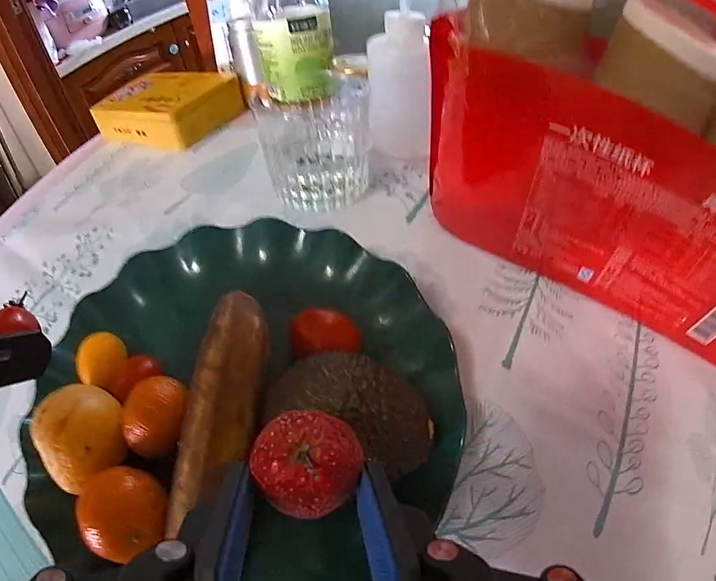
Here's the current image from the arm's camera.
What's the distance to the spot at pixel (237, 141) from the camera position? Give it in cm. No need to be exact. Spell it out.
Thirty-eight centimetres.
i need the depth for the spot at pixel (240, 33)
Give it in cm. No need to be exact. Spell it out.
Thirty-six centimetres.
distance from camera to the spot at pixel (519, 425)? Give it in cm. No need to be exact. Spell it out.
Nineteen centimetres.
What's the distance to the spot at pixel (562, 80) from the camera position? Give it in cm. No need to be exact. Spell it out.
Fifteen centimetres.
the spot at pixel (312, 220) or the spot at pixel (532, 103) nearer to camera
The spot at pixel (532, 103).
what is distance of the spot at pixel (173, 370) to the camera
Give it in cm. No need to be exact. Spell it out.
Twenty-one centimetres.
